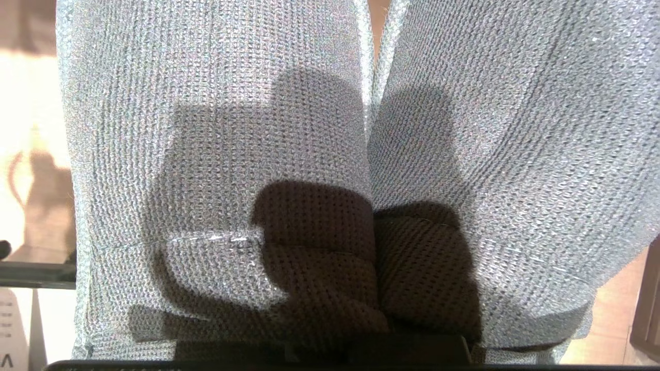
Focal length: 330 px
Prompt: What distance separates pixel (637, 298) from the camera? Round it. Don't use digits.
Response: fifty-six centimetres

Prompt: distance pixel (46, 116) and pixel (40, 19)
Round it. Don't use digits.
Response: sixteen centimetres

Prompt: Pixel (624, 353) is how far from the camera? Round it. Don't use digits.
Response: fifty-six centimetres

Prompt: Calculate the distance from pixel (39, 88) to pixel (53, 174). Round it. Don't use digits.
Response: fourteen centimetres

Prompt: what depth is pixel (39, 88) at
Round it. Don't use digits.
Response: fifty-four centimetres

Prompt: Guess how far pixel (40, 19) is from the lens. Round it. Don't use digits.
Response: fifty-four centimetres

